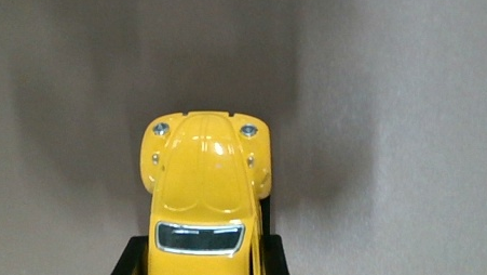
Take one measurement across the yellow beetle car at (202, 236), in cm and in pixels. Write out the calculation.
Real span ≈ 3.4 cm
Endpoints: (149, 236), (259, 236)
Span in pixels = 259 - 149 = 110 px
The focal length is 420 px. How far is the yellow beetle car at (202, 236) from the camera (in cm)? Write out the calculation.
Depth = focal length * real span / span in pixels = 420 * 3.4 / 110 = 13.0 cm
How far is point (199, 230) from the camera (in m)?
0.125
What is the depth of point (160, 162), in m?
0.135
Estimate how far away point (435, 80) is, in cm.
14.8
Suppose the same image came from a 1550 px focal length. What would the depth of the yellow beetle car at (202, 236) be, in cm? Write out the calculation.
Depth = focal length * real span / span in pixels = 1550 * 3.4 / 110 = 47.9 cm
